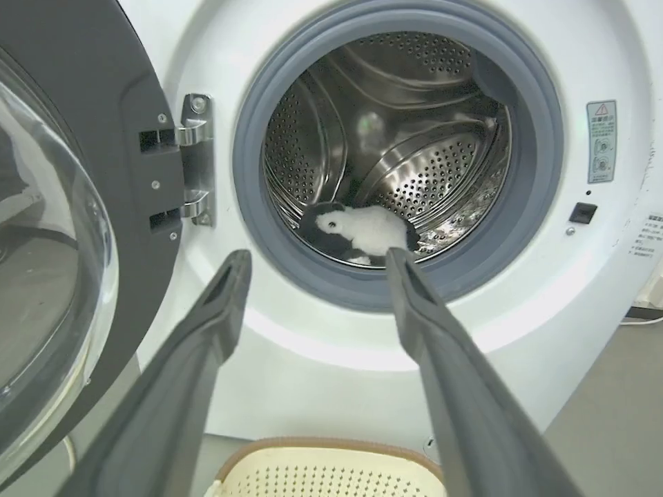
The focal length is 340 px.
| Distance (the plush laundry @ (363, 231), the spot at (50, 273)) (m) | 0.439 |
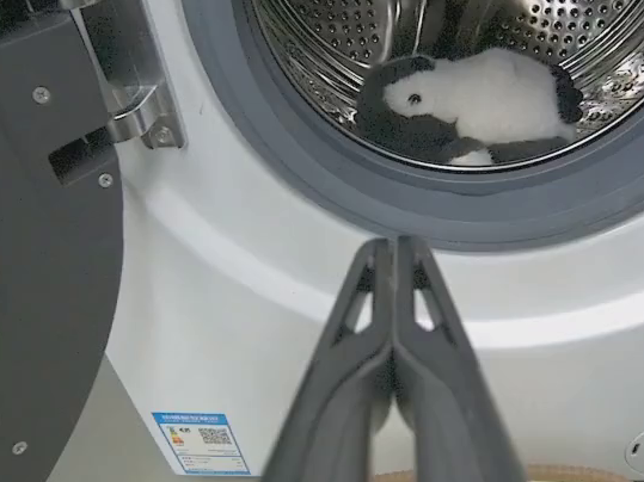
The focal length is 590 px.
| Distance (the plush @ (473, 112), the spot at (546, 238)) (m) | 0.182 |
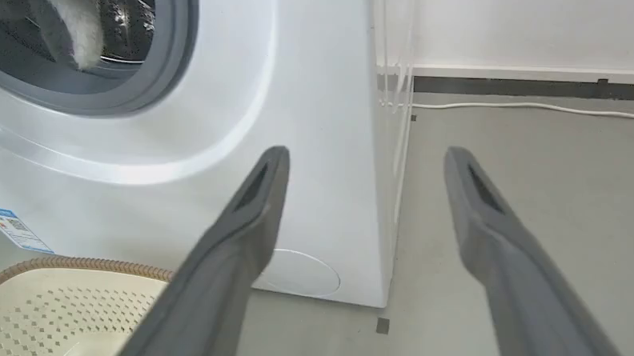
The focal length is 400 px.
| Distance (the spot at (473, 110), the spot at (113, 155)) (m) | 0.681 |
